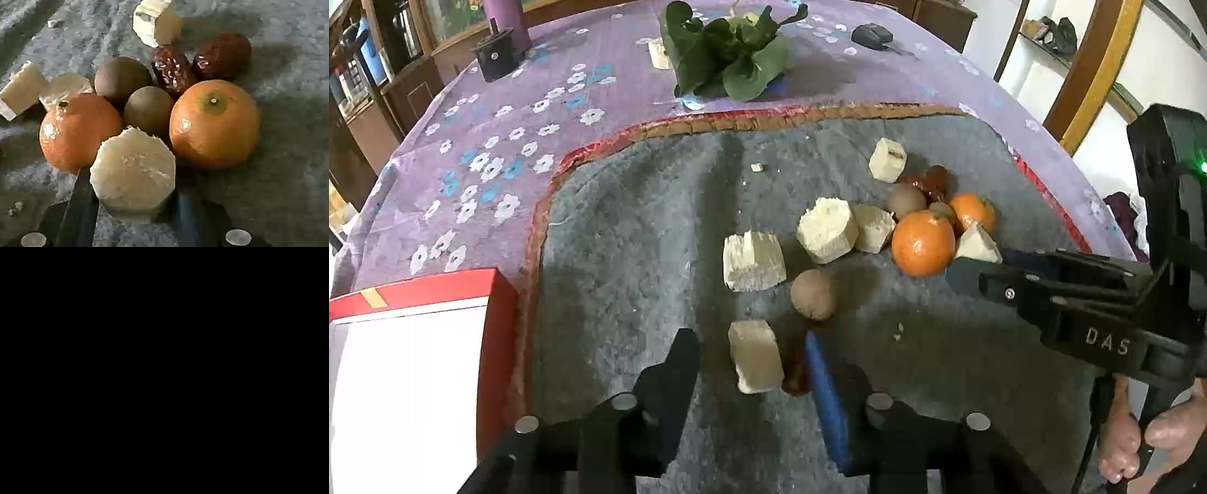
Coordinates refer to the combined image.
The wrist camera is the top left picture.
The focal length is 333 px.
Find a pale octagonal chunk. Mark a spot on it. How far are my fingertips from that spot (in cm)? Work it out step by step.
Where the fingertips would meet: at (134, 184), depth ≈ 12.9 cm
Pale octagonal chunk: at (134, 176), depth ≈ 10.2 cm
Forward = object depth − fingertip depth = 10.2 − 12.9 = -2.7 cm
Right of the fingertips ≈ -0.1 cm
Down from the fingertips ≈ -1.0 cm
Distance = √(forward² + right² + down²) = √((-2.7)² + (-0.1)² + (-1.0)²) = 2.9 cm
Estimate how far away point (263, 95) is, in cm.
13.5
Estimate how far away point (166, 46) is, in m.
0.15
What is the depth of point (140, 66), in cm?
14.6
